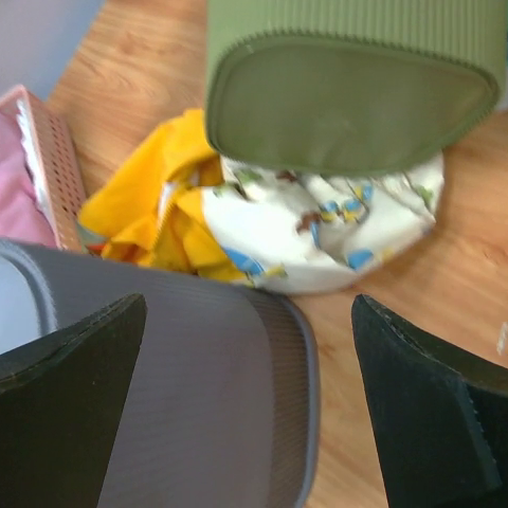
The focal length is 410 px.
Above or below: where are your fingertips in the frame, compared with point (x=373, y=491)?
above
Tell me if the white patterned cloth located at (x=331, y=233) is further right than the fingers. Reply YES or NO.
YES
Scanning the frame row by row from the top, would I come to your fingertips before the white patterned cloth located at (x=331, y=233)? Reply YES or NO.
NO
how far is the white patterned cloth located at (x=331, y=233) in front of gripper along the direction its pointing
176 millimeters
